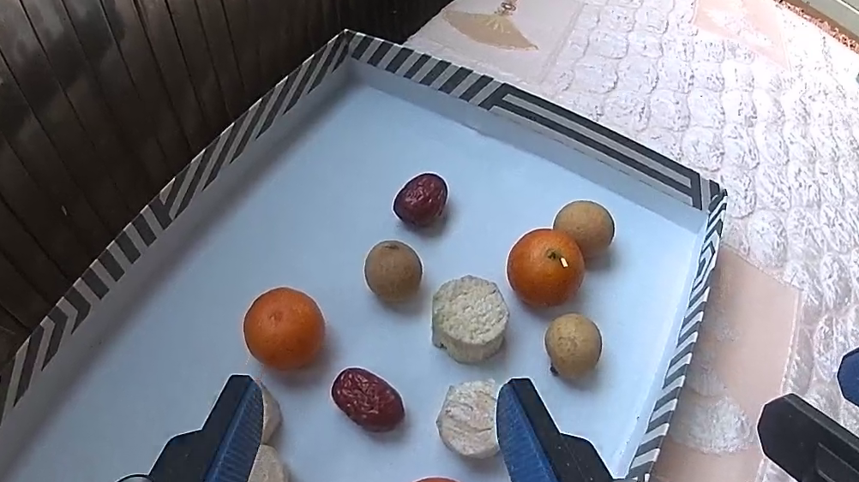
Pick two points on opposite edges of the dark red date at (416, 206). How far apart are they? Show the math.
True size ~ 2.7 cm
Edge pixels: (404, 223), (439, 176)
Size in the image = sqrt((439 - 404)**2 + (223 - 176)**2) = 59 px
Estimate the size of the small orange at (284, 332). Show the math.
True size ~ 3.2 cm
Edge pixels: (284, 287), (284, 369)
Size in the image = 369 - 287 = 82 px
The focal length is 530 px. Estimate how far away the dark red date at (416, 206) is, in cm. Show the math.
Distance from the camera = focal length * true size / size in the image = 530 * 2.7 / 59 = 24.3 cm
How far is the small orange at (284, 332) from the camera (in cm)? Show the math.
Distance from the camera = focal length * true size / size in the image = 530 * 3.2 / 82 = 20.7 cm
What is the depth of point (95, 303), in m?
0.209
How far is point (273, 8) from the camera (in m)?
0.375
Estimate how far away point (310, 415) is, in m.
0.201
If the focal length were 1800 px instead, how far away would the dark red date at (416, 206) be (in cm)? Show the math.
Distance from the camera = focal length * true size / size in the image = 1800 * 2.7 / 59 = 82.4 cm
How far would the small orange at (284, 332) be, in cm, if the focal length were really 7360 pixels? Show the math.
Distance from the camera = focal length * true size / size in the image = 7360 * 3.2 / 82 = 287.2 cm
